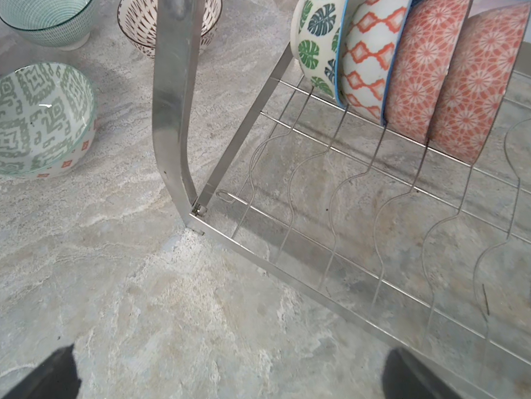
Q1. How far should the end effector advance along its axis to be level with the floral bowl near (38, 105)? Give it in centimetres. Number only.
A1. 28.9

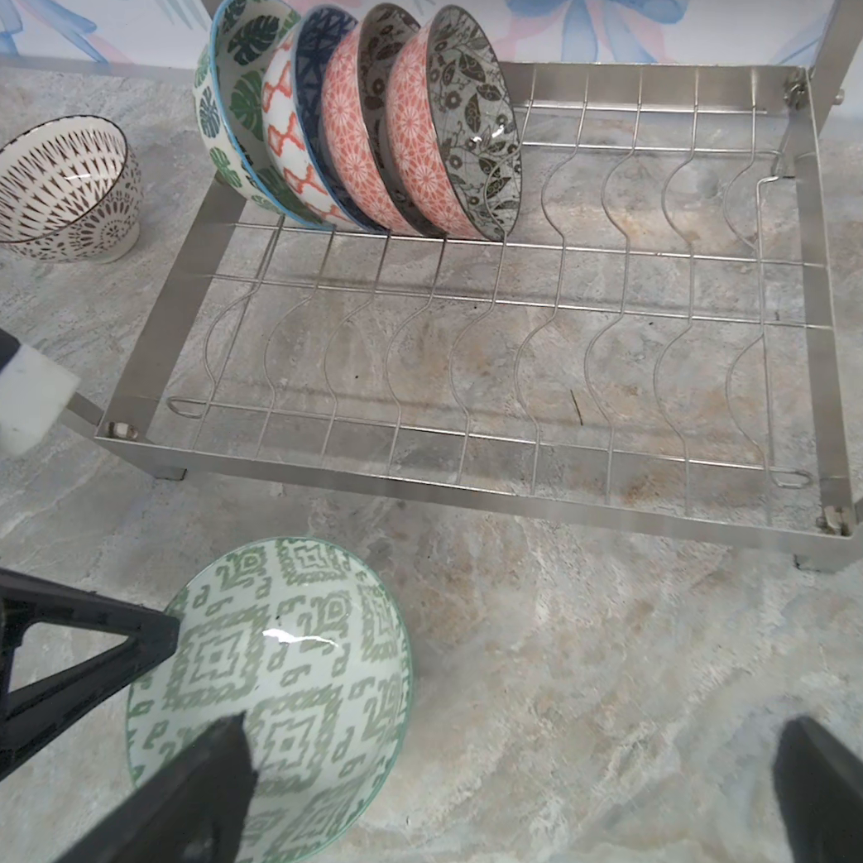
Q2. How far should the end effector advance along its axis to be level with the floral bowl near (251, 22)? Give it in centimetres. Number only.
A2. 31.6

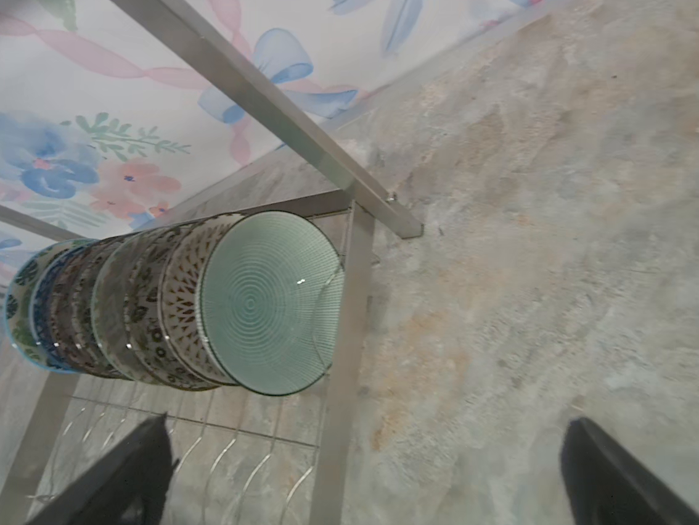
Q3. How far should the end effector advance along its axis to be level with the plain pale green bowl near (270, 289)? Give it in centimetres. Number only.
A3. 17.2

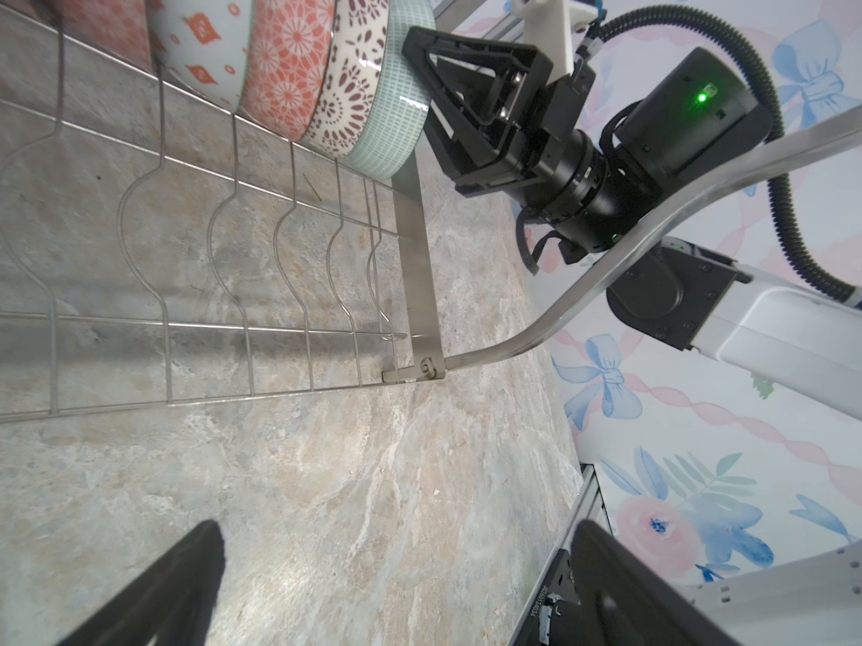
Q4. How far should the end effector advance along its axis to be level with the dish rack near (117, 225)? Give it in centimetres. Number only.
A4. 14.0

